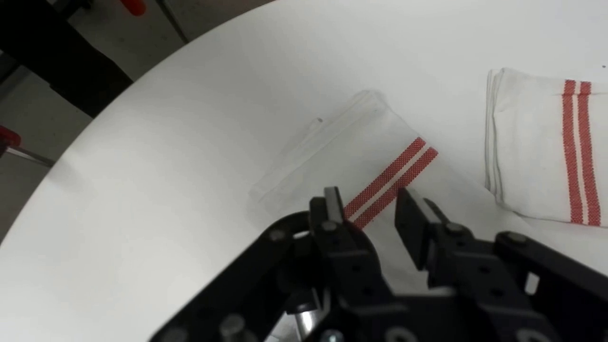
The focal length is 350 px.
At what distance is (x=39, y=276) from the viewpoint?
32.5 cm

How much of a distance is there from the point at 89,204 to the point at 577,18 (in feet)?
1.760

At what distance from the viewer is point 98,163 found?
351mm

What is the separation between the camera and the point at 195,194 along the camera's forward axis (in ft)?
1.108

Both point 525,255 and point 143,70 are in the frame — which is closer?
point 525,255

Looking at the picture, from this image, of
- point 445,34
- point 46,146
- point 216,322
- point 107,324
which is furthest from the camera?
point 46,146

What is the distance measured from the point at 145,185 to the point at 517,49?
1.325 feet

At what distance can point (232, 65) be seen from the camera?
0.372 m

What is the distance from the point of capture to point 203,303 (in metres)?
0.090

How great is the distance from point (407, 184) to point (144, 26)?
1.219 m

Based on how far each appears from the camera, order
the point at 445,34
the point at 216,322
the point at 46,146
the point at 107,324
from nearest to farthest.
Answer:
the point at 216,322 → the point at 107,324 → the point at 445,34 → the point at 46,146

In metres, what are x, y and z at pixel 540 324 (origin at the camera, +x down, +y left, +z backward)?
(0.034, -0.052, -0.077)

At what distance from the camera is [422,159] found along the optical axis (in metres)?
0.332

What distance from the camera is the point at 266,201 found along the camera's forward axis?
33.1cm

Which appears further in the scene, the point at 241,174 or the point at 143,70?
the point at 143,70

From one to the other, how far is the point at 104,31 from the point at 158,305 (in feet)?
4.039

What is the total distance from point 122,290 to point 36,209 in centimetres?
12.2

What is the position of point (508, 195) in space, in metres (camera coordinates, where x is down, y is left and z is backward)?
(0.022, -0.185, -0.315)

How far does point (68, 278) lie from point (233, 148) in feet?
0.635

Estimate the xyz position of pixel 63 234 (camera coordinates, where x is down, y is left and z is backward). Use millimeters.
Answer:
(61, 230, -334)

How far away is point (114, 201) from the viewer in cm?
34.0

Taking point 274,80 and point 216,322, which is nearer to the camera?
point 216,322

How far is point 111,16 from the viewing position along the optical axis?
1233mm
